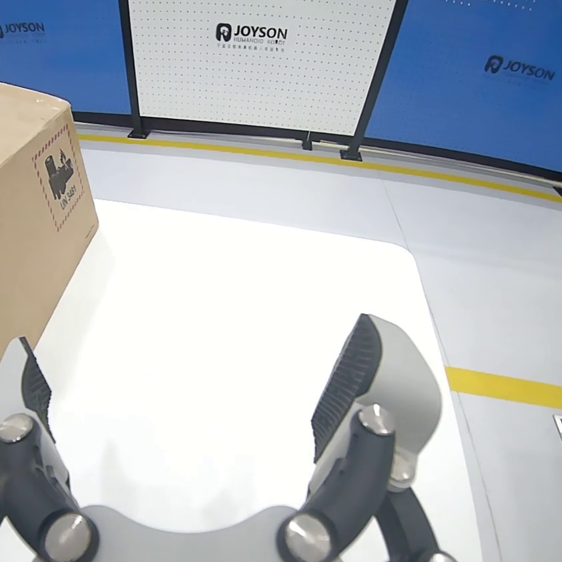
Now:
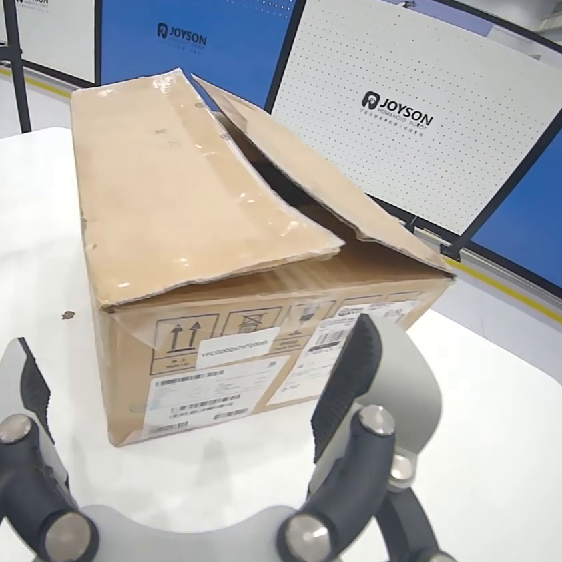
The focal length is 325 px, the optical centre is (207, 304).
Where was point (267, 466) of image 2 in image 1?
[81, 423]
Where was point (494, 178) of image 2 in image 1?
[364, 69]
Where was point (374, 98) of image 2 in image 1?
[226, 29]
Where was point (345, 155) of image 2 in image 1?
[223, 95]
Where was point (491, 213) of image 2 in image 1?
[374, 104]
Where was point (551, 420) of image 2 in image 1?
[381, 279]
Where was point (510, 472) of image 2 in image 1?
[334, 341]
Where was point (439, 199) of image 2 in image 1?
[323, 107]
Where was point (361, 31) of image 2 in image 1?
out of view
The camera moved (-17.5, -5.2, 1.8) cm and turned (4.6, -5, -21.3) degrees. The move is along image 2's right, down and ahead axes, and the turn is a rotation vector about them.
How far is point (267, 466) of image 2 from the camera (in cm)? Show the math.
Same point in image 1: (81, 423)
Lens distortion: small
Corrected for the turn = (81, 423) rotated by (-4.6, 5, 21.3) degrees = (71, 399)
Shift in x = 71 - 267 = -196 px
Pixels from centre = 71 - 207 = -136 px
Depth = (focal length * move right - pixels from centre * move ahead) / shift = (325 * (-17.5) - (-136) * 1.8) / (-196) = (-5687.5 - (-244.8)) / (-196) = -5442.7 / (-196) = 27.8 cm
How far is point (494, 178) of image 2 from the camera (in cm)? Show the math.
Same point in image 1: (364, 69)
Lens distortion: too large to triangulate
Estimated depth: about 177.9 cm
